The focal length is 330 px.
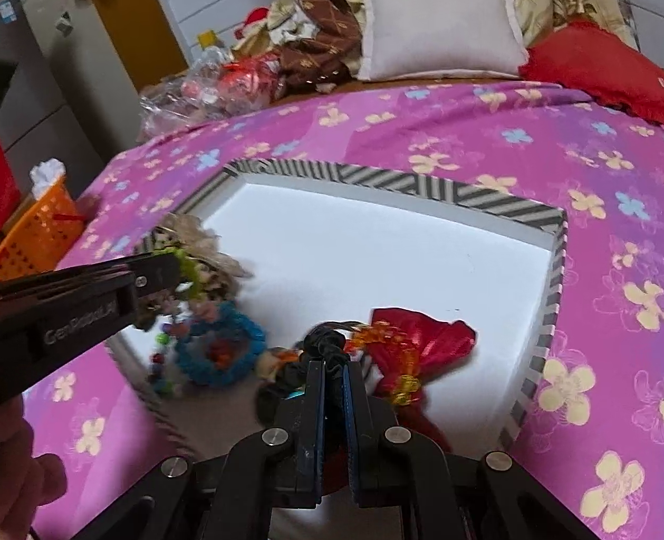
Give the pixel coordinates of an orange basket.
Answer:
[34,237]

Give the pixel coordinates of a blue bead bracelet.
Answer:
(218,353)

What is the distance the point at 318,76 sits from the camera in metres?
0.690

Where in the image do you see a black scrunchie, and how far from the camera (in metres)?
(324, 342), 0.133 metres

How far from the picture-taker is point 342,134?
15.40 inches

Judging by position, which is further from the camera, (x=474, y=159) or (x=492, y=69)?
(x=492, y=69)

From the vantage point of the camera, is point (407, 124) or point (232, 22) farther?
point (232, 22)

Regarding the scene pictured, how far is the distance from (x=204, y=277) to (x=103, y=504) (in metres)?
0.189

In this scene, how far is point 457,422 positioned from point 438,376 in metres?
0.028

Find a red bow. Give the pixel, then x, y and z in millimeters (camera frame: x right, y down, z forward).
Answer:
[421, 342], at (44, 35, 151)

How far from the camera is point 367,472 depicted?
66 mm

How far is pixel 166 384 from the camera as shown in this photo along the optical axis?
7.52 inches

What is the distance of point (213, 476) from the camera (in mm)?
64

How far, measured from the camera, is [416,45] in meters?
0.596

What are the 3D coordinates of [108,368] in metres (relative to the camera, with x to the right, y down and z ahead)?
(-0.198, 0.084, 0.230)

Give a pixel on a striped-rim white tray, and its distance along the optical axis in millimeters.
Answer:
(376, 181), 250 millimeters

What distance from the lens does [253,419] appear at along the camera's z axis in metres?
0.167

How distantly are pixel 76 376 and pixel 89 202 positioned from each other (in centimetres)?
48.4

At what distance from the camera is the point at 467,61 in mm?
565

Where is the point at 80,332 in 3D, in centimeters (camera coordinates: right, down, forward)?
(-6.9, 1.6, 6.8)

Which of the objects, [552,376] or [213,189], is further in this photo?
[213,189]

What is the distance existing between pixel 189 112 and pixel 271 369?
0.849 metres
